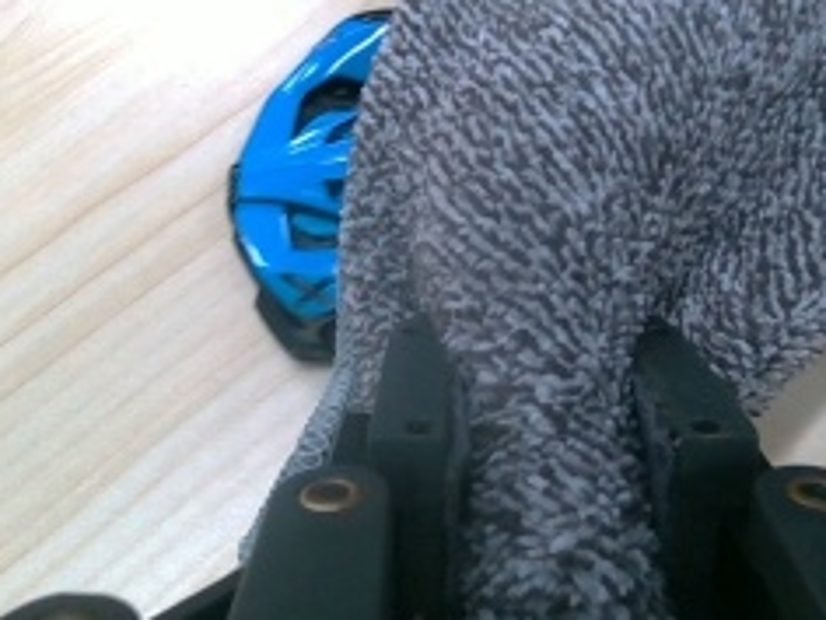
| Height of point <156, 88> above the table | 0.000 metres. |
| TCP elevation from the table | 0.036 metres. |
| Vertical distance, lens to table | 0.146 metres. |
